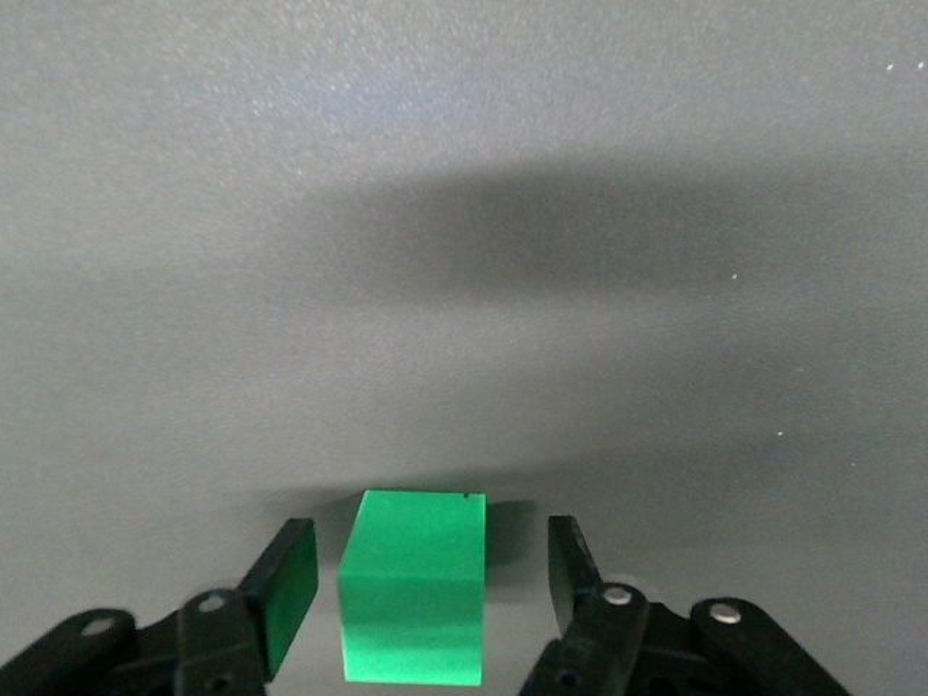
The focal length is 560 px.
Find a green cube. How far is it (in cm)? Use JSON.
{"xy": [415, 602], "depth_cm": 12.9}
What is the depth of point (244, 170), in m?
0.130
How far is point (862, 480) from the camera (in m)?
0.151
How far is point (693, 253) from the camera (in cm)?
13.3
